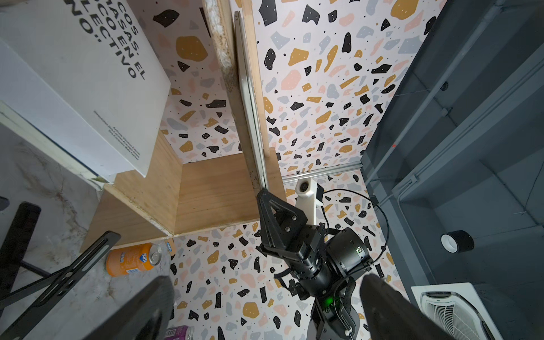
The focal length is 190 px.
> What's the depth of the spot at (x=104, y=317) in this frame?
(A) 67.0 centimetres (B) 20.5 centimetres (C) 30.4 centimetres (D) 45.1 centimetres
D
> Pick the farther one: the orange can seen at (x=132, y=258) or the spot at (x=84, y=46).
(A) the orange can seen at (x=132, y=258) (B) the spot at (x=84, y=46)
A
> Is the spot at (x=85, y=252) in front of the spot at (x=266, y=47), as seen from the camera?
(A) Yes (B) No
A
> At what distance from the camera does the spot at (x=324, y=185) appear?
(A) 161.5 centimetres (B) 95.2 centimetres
B
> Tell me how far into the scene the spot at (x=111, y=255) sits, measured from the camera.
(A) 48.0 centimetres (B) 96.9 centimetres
A
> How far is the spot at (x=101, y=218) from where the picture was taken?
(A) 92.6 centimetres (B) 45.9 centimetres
B
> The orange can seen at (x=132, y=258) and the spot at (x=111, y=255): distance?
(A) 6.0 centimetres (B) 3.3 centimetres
A
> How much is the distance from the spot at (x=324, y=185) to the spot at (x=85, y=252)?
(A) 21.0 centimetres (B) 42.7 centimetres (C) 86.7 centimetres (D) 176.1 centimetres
C
